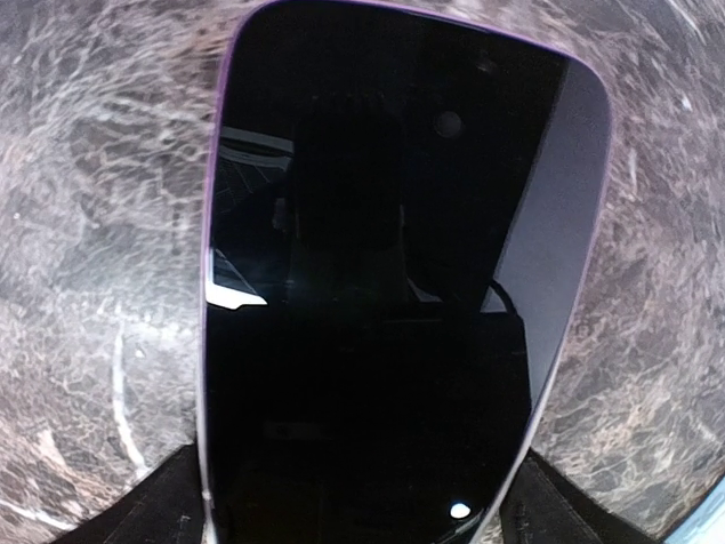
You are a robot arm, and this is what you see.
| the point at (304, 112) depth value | 6.7 cm |
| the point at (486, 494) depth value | 8.8 cm |
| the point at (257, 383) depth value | 7.7 cm |
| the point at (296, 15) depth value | 6.2 cm |
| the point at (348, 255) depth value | 7.3 cm |
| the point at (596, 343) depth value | 9.0 cm |
